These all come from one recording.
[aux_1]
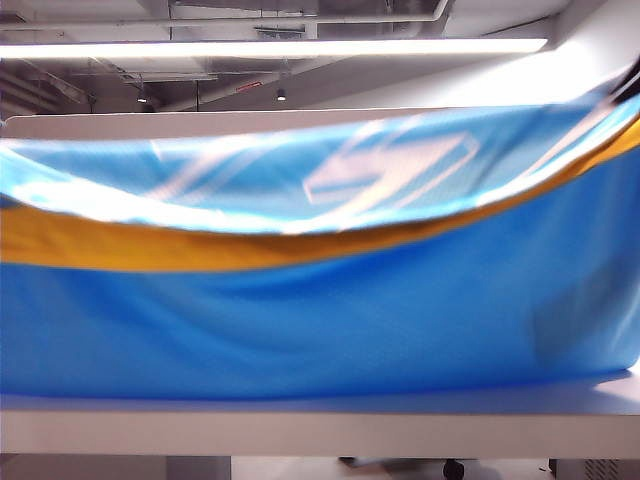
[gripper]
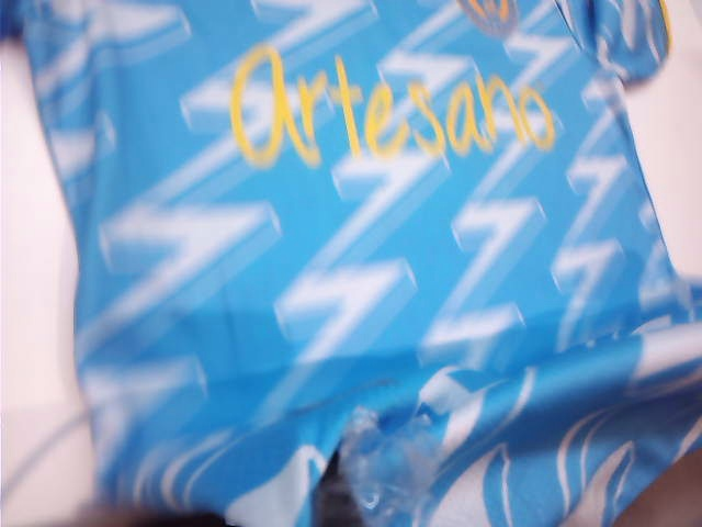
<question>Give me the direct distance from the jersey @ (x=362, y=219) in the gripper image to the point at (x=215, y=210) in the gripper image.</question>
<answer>Around 91 millimetres.</answer>
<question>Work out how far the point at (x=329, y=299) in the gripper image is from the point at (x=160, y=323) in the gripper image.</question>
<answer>Roughly 92 millimetres.</answer>
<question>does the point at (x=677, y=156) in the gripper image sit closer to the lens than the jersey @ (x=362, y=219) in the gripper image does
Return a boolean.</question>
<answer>false</answer>
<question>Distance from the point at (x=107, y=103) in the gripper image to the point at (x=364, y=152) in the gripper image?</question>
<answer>Around 149 millimetres.</answer>
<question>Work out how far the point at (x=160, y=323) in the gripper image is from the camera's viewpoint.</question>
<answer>Somewhere near 243 millimetres.</answer>
